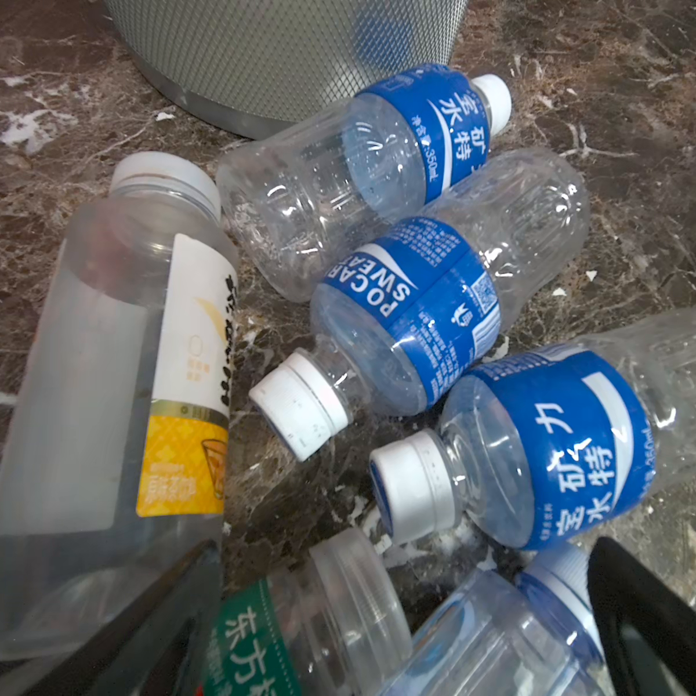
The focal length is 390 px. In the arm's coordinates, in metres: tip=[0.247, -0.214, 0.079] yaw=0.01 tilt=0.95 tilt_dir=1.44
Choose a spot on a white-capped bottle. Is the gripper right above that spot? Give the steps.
White-capped bottle: at (414, 303)
Spot straight below the gripper: (382, 559)
Gap right in the picture ~ 0.007 m
Gap up in the picture ~ 0.072 m
Picture right, in the arm's axes = (cos(yaw), sin(yaw)) = (cos(0.01), sin(0.01)) = (1.000, 0.010)
Picture up, in the arm's axes = (-sin(yaw), cos(yaw)) = (-0.010, 1.000)
Move = gap right * picture right + gap up * picture up = 0.007 * (1.000, 0.010) + 0.072 * (-0.010, 1.000) = (0.006, 0.072) m
New position = tip + move = (0.247, -0.214) + (0.006, 0.072) = (0.253, -0.142) m
Distance to move = sqrt(0.006**2 + 0.072**2) = 0.072 m
Lined up (within 0.02 m)? 0.072 >= 0.02, so no
